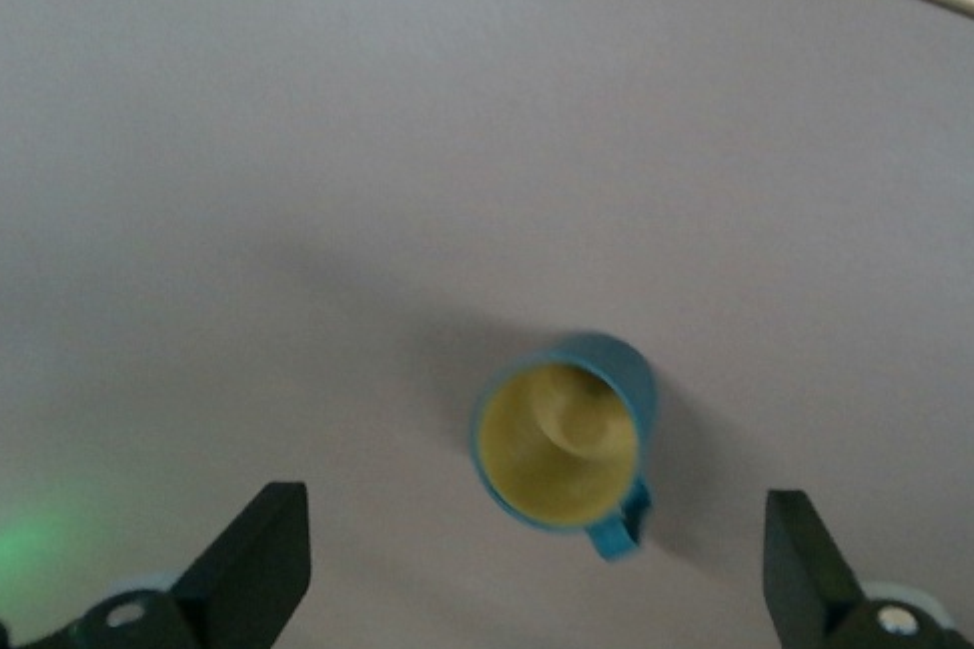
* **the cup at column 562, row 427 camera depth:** 0.430 m
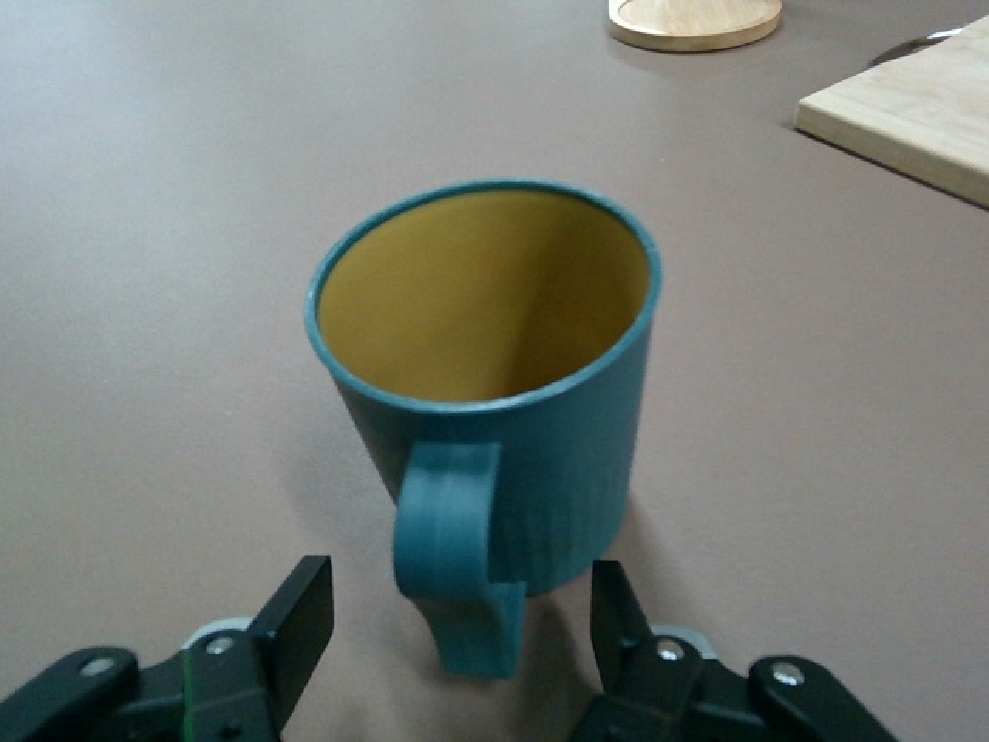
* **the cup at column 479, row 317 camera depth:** 0.189 m
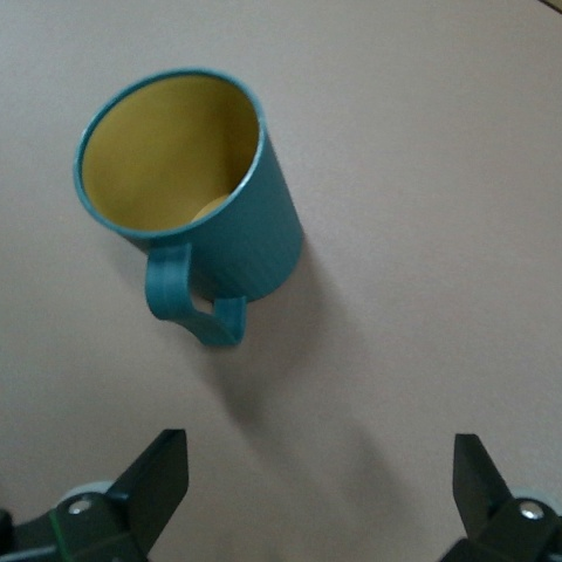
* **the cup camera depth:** 0.244 m
